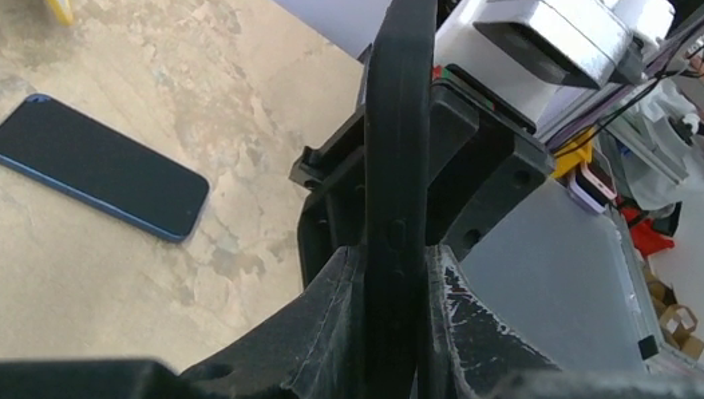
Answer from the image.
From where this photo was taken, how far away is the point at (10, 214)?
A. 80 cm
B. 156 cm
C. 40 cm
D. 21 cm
C
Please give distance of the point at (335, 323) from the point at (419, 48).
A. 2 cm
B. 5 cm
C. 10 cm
B
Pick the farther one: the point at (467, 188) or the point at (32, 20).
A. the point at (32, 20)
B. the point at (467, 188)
A
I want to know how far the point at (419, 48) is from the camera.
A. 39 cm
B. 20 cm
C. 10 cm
C
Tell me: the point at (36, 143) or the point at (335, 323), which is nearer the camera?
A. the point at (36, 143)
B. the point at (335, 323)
B
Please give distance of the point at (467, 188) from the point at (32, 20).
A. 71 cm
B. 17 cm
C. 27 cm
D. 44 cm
D
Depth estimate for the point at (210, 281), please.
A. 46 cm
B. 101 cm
A
